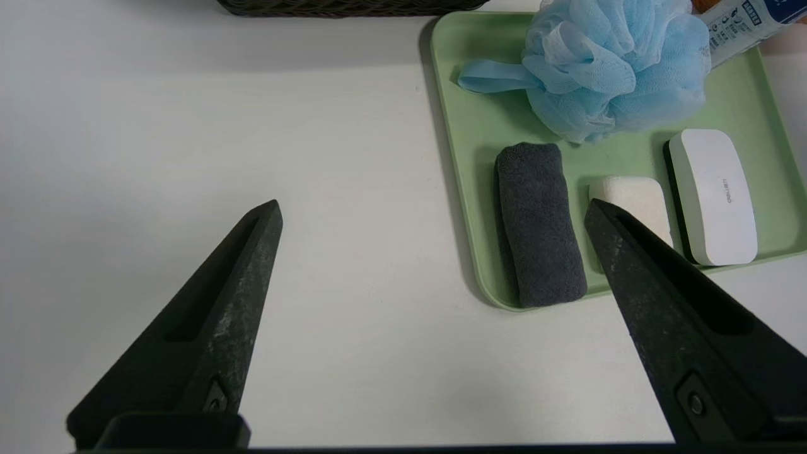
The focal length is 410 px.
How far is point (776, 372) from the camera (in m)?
0.067
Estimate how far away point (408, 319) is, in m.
0.313
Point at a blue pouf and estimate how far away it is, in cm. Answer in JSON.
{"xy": [618, 62], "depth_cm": 28.0}
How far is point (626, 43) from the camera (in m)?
0.276
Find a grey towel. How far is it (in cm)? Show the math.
Location: (538, 249)
Edge pixels: (522, 143), (555, 303)
Apparent size = √((555 - 522)² + (303 - 143)²) = 163 px
Actual size ≈ 12.5 cm
Depth = focal length · actual size / apparent size = 410 · 12.5 / 163 = 31.4 cm
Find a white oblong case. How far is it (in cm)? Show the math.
Location: (712, 195)
Edge pixels: (697, 128), (730, 265)
Apparent size = √((730 - 697)² + (265 - 128)²) = 141 px
Actual size ≈ 13.0 cm
Depth = focal length · actual size / apparent size = 410 · 13.0 / 141 = 37.8 cm
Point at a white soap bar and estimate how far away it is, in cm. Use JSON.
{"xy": [633, 195], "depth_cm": 34.7}
